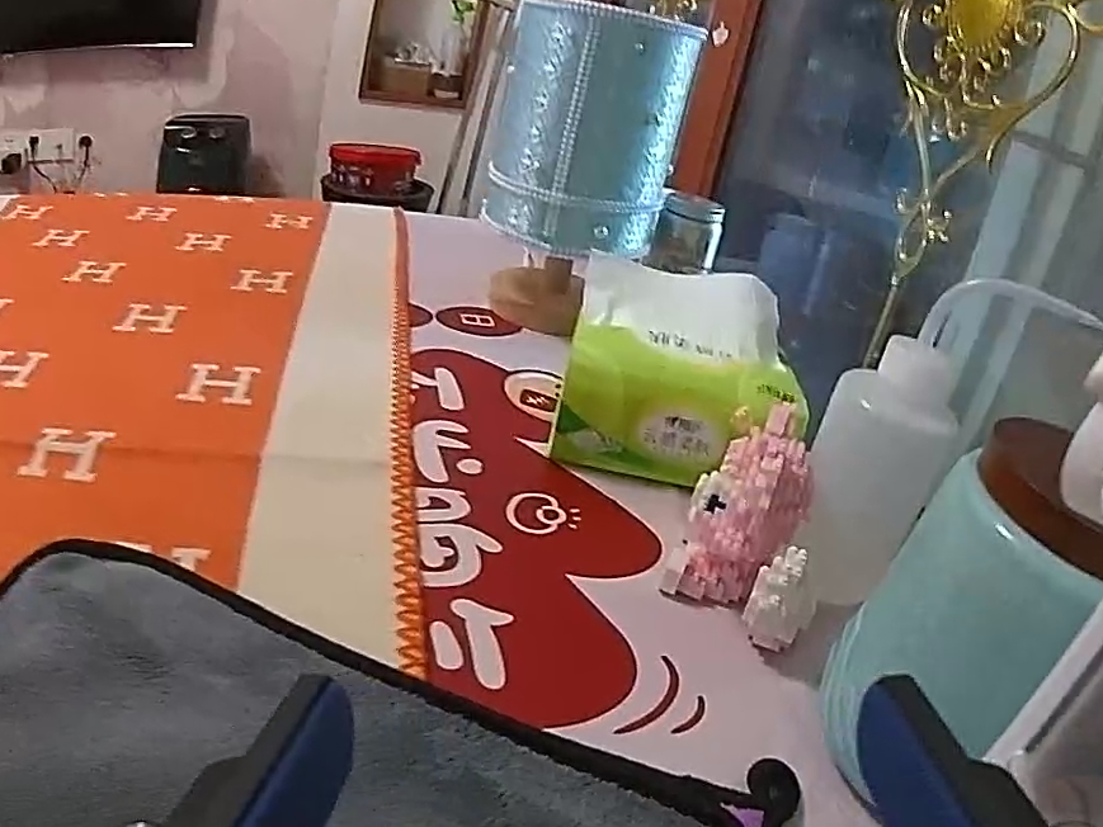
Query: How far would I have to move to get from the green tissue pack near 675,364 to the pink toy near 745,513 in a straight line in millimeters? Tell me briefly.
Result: Around 120 millimetres.
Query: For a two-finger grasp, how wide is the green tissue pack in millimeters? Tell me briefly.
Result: About 130 millimetres across.
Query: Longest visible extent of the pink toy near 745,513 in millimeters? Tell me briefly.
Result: Best guess, 96 millimetres.
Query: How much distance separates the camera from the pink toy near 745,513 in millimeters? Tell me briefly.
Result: Close to 317 millimetres.
